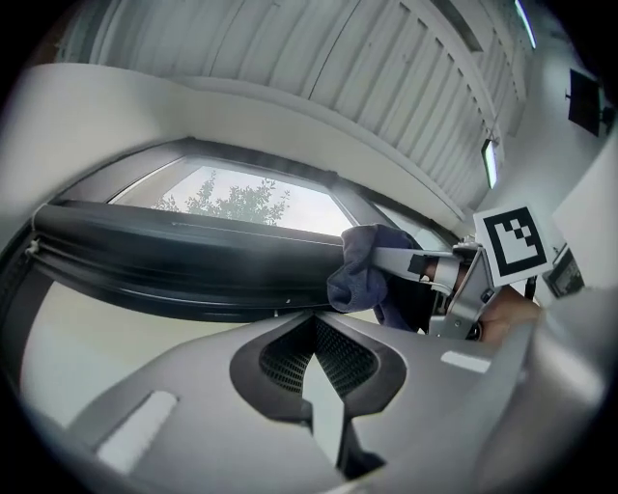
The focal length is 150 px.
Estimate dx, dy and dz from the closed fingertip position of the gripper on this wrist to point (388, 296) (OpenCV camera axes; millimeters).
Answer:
(91, 14, 58)

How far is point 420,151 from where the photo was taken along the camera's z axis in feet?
3.99

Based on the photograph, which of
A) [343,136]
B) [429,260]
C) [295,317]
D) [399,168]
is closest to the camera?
[295,317]

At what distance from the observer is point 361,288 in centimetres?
15.0

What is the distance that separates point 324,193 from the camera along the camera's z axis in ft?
3.28

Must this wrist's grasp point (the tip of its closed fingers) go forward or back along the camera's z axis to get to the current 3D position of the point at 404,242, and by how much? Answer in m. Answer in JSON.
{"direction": "forward", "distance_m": 0.066}

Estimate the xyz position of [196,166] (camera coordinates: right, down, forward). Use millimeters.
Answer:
(-678, -462, 671)

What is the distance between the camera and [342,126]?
0.84 meters

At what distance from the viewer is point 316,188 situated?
3.197 feet

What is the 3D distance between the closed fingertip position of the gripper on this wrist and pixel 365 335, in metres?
0.05

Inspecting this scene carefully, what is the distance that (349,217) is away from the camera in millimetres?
715

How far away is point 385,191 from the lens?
1187 mm

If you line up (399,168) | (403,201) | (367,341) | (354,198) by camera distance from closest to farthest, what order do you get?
1. (367,341)
2. (354,198)
3. (399,168)
4. (403,201)

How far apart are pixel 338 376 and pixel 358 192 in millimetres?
773

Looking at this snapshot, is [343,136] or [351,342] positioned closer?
[351,342]

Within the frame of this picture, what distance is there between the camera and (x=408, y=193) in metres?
1.26

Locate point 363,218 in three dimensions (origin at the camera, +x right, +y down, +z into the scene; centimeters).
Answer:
(23.5, -11.5, 62.8)

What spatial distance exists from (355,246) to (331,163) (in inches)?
37.29

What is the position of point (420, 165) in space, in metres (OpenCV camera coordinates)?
(1.266, -0.914, 1.333)

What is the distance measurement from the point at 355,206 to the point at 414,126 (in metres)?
1.30

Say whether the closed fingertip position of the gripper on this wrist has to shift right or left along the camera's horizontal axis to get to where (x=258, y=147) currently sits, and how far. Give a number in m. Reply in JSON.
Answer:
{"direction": "left", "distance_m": 0.325}

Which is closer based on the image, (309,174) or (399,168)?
(309,174)

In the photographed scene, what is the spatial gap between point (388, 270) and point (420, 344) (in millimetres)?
107

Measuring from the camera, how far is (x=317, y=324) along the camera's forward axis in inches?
3.80

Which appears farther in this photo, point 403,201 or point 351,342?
point 403,201

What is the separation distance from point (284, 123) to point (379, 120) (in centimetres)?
87.2
